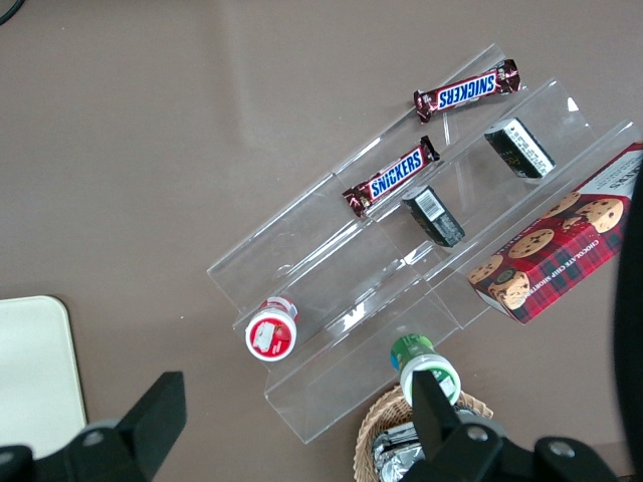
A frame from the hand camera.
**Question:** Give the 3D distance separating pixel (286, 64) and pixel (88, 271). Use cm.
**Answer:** 41.0 cm

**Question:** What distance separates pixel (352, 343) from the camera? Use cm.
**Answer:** 49.6 cm

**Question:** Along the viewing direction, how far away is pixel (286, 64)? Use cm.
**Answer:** 55.7 cm

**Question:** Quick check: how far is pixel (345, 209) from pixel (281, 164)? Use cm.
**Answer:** 11.2 cm

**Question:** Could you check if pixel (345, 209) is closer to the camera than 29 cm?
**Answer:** no

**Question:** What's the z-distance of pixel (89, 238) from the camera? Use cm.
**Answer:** 57.5 cm

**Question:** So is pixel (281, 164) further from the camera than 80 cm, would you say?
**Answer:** no

